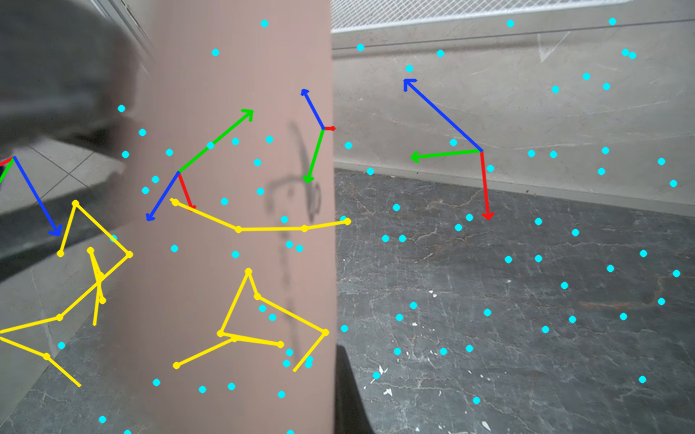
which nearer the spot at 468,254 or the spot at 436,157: The spot at 468,254
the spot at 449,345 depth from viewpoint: 33.0 centimetres
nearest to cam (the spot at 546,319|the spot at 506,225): The spot at 546,319
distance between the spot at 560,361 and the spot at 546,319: 4.5 centimetres
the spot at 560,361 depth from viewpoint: 29.6 centimetres
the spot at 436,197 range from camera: 46.0 centimetres
